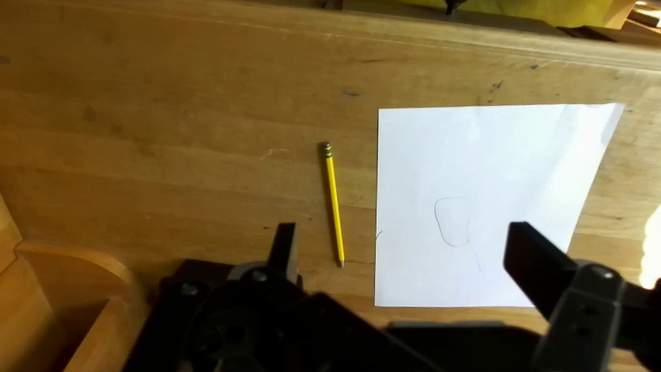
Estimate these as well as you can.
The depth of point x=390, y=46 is 32.6 cm.
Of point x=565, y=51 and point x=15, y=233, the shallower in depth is point x=565, y=51.
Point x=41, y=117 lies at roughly 38.1 cm from the camera.
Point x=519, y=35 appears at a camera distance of 31.9 cm.
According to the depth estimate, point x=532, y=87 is 34.1 cm from the camera.
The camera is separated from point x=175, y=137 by 38.5 cm.
